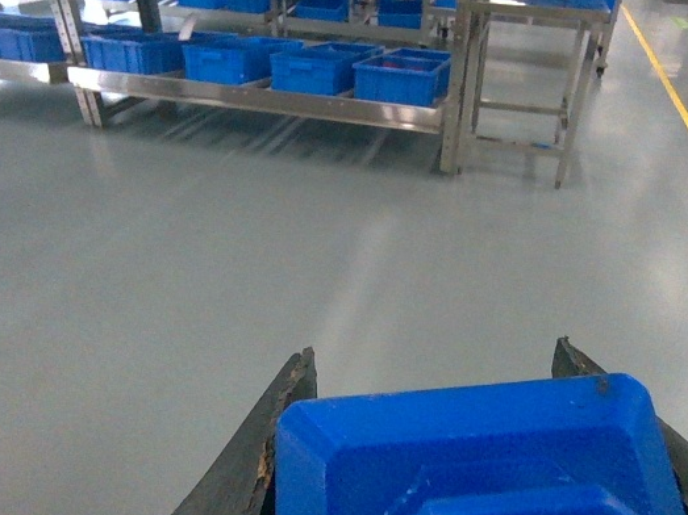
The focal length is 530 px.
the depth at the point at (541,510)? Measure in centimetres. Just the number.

5.4

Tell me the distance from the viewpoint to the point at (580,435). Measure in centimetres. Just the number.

6.0

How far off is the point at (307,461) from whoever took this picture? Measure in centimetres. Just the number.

6.1

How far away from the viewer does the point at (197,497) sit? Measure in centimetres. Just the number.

6.7

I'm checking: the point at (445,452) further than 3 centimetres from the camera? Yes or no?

Yes

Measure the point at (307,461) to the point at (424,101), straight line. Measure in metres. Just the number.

2.279

